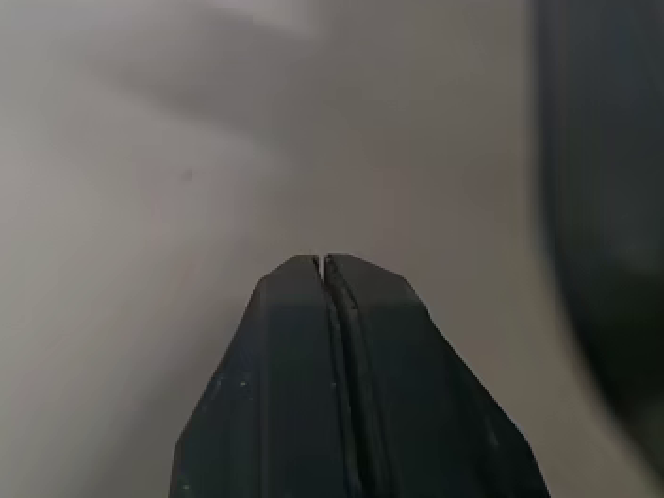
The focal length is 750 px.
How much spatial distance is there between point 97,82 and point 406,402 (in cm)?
8.1

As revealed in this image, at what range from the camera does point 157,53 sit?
0.129 m

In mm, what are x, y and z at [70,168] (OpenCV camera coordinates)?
(-39, -12, 108)

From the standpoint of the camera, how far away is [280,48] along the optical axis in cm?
13.9

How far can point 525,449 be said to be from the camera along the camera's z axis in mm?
67

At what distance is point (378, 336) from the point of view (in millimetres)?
72

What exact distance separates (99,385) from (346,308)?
0.111ft

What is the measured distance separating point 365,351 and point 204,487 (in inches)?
0.77

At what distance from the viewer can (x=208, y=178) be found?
11.6 cm

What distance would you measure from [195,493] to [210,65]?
0.295 ft

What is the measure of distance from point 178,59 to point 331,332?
7.6 cm

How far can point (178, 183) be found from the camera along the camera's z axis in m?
0.113

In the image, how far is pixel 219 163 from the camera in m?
0.118

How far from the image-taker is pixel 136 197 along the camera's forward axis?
109 mm

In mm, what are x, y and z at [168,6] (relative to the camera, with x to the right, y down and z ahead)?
(-31, -46, 137)

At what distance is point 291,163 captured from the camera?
122 mm

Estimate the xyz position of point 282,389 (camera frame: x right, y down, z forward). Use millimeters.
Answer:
(-4, 12, 65)
